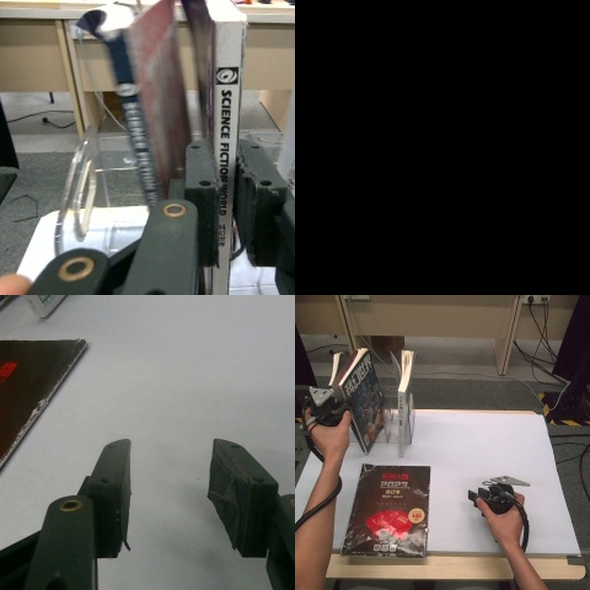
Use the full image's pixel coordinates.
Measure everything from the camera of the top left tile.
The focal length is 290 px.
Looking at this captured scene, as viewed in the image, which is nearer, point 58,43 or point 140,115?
point 140,115

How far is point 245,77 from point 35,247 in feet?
4.56

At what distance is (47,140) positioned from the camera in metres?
1.80

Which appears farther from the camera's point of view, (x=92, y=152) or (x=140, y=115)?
(x=92, y=152)

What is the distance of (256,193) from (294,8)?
4.916 ft

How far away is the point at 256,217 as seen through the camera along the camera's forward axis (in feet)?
0.24

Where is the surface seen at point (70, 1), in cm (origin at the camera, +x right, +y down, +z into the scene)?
(-32.6, -63.3, 132.9)

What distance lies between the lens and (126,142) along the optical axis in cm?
172.7

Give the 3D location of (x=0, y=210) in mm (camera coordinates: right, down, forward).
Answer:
(-605, 266, 1352)

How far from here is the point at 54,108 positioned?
7.026 ft

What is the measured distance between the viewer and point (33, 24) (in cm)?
136.3

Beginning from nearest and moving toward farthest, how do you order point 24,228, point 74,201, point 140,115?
point 140,115 → point 74,201 → point 24,228

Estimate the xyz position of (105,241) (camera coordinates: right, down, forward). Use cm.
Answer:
(-4.6, 10.8, 34.8)

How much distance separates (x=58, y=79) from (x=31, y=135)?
0.49 metres

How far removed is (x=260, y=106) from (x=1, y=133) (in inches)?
63.88

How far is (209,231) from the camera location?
0.256 ft

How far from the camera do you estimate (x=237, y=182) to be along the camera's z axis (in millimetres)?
87

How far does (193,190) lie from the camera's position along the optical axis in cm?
7.5

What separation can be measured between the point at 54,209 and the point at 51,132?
0.67m

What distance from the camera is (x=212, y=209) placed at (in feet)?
0.25

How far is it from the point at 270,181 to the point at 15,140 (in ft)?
6.26

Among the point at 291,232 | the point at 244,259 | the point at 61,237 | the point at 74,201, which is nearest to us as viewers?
the point at 291,232

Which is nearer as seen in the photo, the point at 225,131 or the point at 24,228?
the point at 225,131
